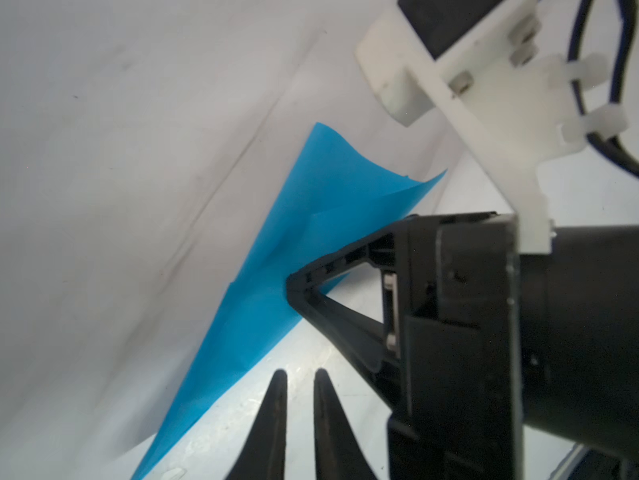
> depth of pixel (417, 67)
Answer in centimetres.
8.8 centimetres
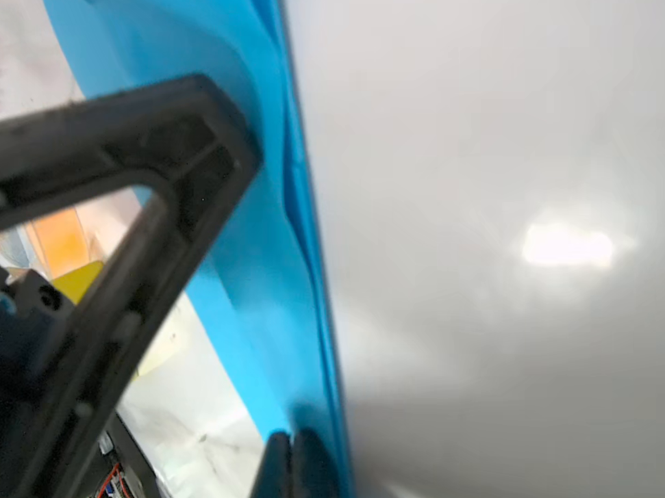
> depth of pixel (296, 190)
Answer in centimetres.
6.7 centimetres
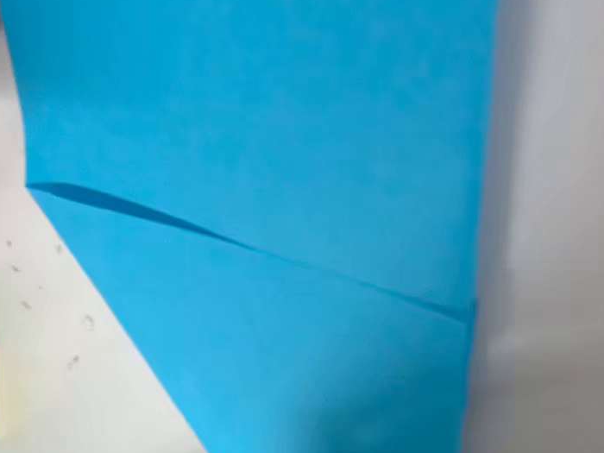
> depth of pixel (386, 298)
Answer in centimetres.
8.4 centimetres
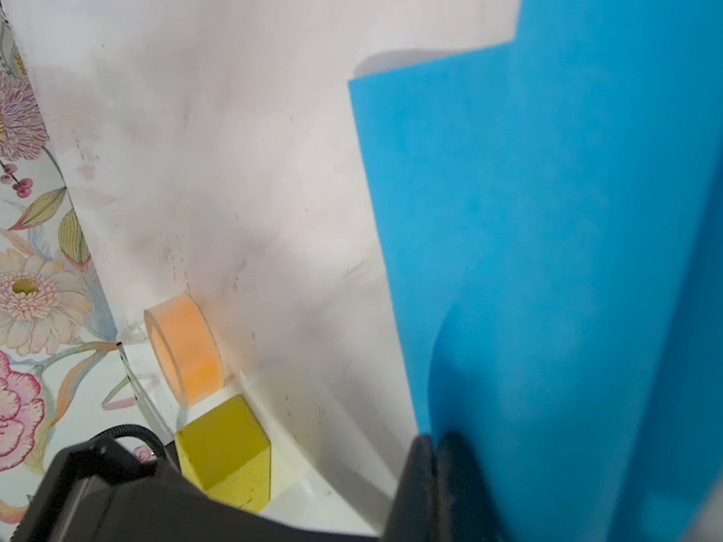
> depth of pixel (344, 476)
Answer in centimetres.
17.0 centimetres
